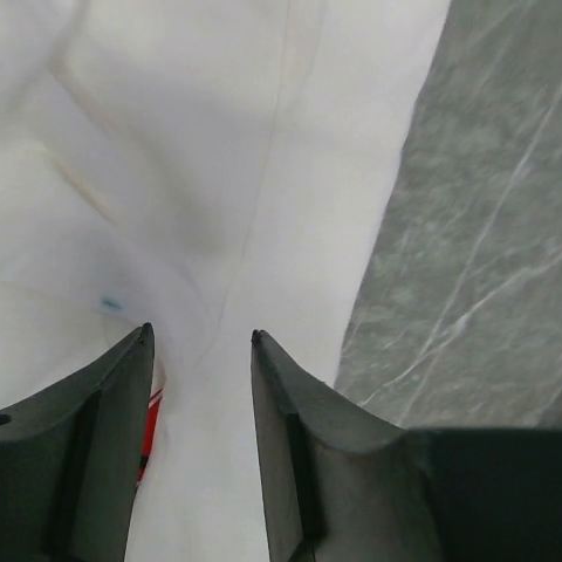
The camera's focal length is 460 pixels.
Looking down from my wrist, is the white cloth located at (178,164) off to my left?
yes
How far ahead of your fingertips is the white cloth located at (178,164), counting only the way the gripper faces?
90 mm
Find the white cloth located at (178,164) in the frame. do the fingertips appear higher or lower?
lower
